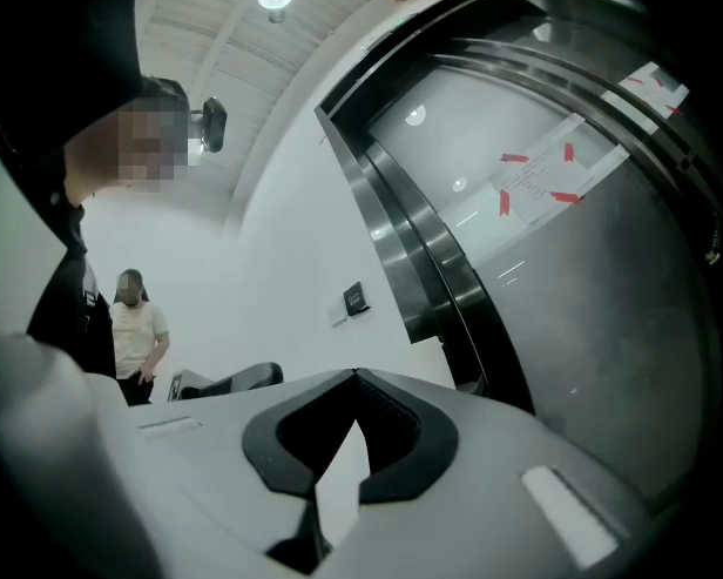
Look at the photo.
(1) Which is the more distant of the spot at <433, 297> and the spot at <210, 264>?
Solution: spot at <210, 264>
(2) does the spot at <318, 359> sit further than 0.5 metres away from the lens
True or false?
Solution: true
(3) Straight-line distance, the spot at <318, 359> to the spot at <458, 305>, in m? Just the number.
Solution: 0.561
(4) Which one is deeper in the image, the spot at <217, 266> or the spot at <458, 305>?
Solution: spot at <217, 266>
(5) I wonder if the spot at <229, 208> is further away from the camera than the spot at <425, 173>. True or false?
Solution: true
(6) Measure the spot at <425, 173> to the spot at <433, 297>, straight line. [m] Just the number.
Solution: 0.595
